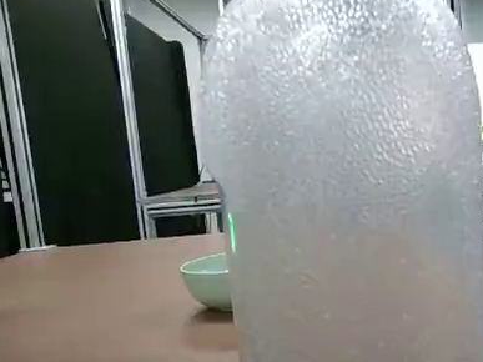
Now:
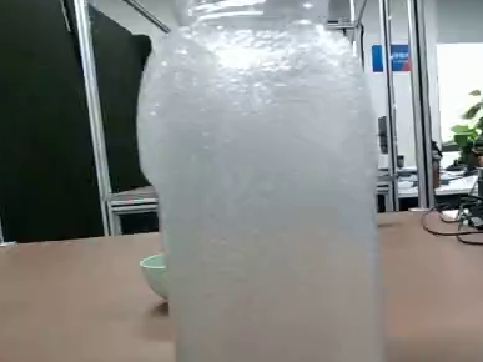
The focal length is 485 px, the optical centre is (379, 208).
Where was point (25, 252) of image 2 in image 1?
[65, 255]
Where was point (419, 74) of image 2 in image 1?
hidden
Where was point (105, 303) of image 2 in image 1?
[144, 309]
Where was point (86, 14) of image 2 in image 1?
[122, 20]
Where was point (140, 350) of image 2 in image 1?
[181, 359]
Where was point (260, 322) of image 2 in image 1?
[352, 352]
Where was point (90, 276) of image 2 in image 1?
[128, 280]
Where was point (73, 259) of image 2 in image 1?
[110, 262]
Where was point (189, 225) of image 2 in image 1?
[265, 230]
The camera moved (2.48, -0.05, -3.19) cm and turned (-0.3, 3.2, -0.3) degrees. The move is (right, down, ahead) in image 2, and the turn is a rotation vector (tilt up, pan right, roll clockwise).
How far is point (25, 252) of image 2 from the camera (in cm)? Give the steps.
Same point in image 1: (65, 255)
Lens distortion: small
Without the rotation = (65, 255) rotated by (0.3, -3.2, 0.3) degrees = (25, 252)
Disparity in x = 25 - 25 = 0 px, too small to triangulate
Estimated depth ≈ 112.1 cm
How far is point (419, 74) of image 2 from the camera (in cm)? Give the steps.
Same point in image 1: hidden, so can't triangulate
Estimated depth ≈ 129.6 cm
